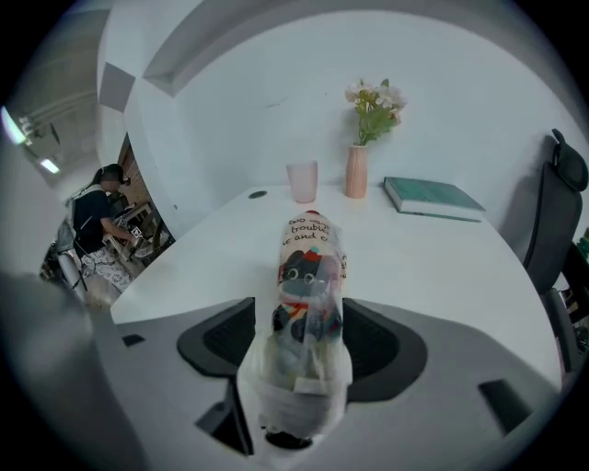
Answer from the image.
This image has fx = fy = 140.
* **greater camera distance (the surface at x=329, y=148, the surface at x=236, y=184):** The surface at x=236, y=184
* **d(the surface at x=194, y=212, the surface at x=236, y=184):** 355 millimeters
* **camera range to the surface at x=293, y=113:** 355 millimeters
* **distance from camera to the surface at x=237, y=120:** 415 millimeters
